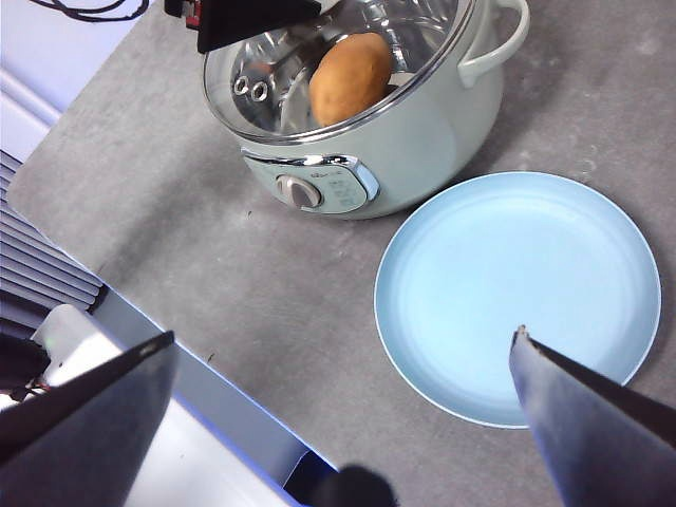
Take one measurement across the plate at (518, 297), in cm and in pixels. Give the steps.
Real size ≈ 20.1 cm
Opposite edges: (387, 353), (644, 238)
Apparent size = √((644 - 387)² + (353 - 238)²) = 282 px
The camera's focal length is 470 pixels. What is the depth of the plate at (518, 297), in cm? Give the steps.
Distance from the camera = focal length × real size / apparent size = 470 × 20.1 / 282 = 33.5 cm
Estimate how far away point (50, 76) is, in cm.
118.7
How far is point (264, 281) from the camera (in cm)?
47.2
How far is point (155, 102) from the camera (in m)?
0.677
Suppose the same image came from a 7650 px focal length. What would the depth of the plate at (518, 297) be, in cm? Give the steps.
Distance from the camera = focal length × real size / apparent size = 7650 × 20.1 / 282 = 545.3 cm
